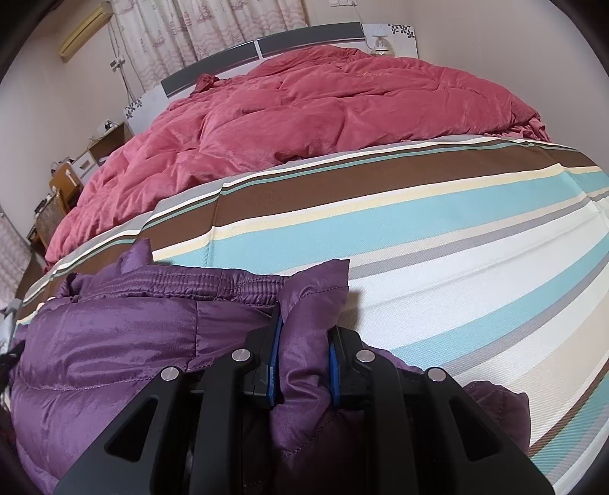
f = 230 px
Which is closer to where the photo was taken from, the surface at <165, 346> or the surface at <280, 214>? The surface at <165, 346>.
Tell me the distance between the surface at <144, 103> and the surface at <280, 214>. 2436 mm.
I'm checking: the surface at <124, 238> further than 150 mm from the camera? Yep.
